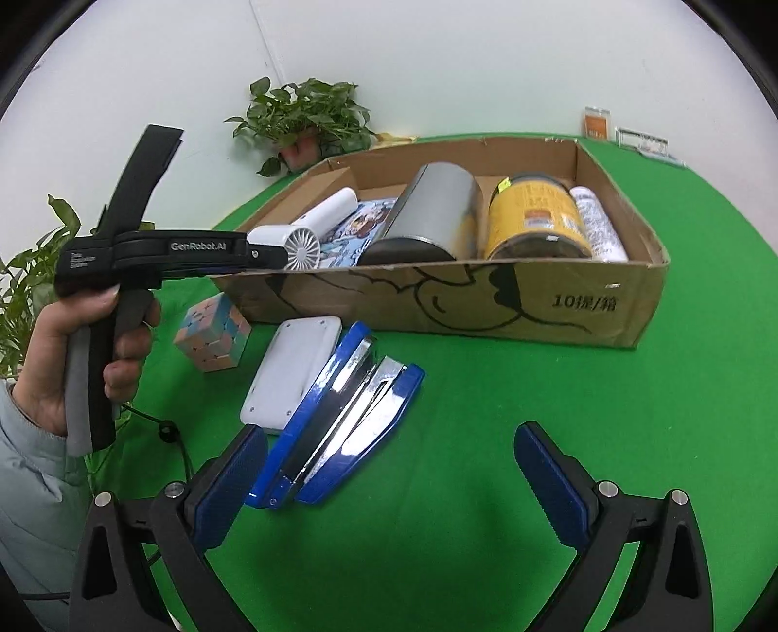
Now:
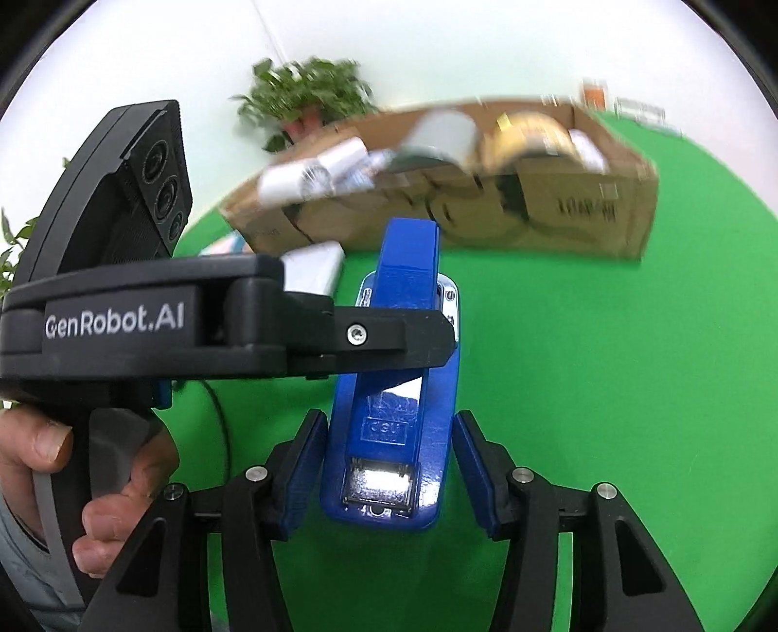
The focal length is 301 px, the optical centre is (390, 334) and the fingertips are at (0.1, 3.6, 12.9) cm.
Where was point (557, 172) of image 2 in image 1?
[557, 262]
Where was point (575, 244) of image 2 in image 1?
[568, 336]
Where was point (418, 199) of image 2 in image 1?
[406, 287]
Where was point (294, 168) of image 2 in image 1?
[280, 229]
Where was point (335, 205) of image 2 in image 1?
[317, 282]
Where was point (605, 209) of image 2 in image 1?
[605, 304]
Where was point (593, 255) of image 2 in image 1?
[587, 345]
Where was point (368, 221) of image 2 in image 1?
[355, 301]
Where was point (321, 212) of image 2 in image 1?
[304, 287]
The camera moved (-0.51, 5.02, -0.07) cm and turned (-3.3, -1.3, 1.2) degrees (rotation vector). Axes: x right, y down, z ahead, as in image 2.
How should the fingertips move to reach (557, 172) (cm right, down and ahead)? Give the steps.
In image 1: (557, 262)
Lens distortion: too large to triangulate
Depth by eye ≈ 13.9 cm
Right of the camera ≈ 10.0 cm
Down from the camera ≈ -9.6 cm
From the fingertips = (right, down, depth) − fingertips = (10.0, -9.6, 13.9) − (0.1, 3.6, 12.9) = (9.9, -13.2, 1.0) cm
Between the fingers? no
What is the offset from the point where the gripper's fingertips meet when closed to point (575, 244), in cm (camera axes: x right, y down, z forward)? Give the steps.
In image 1: (568, 336)
Lens distortion: too large to triangulate
Depth by eye ≈ 17.2 cm
Right of the camera ≈ 12.8 cm
Down from the camera ≈ -6.2 cm
From the fingertips = (right, down, depth) − fingertips = (12.8, -6.2, 17.2) − (0.1, 3.6, 12.9) = (12.7, -9.8, 4.3) cm
Between the fingers? no
